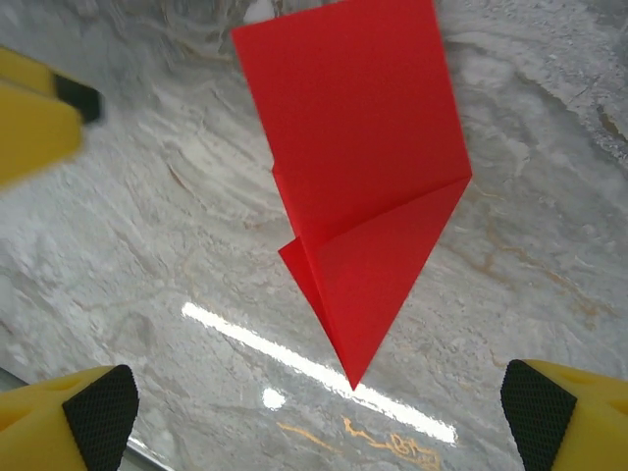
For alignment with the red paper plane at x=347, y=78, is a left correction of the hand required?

no

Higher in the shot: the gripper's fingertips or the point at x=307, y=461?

the gripper's fingertips

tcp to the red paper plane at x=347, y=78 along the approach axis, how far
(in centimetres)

11.7 cm

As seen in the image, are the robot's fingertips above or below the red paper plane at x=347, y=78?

below

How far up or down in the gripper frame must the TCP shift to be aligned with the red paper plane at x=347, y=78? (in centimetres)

up 6.3 cm

